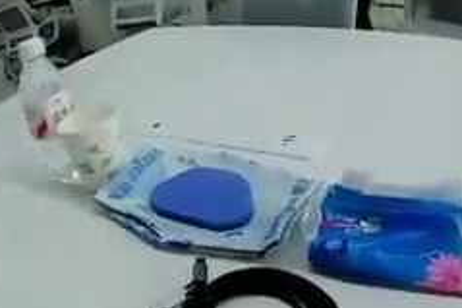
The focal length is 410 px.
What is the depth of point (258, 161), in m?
0.476
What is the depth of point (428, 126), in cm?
51.1
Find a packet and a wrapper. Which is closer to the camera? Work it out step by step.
Packet: pixel (207, 198), depth ≈ 39.7 cm
Wrapper: pixel (391, 239), depth ≈ 30.4 cm
Depths: 30.4 < 39.7
Closer to the camera: wrapper
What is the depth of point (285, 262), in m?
0.336
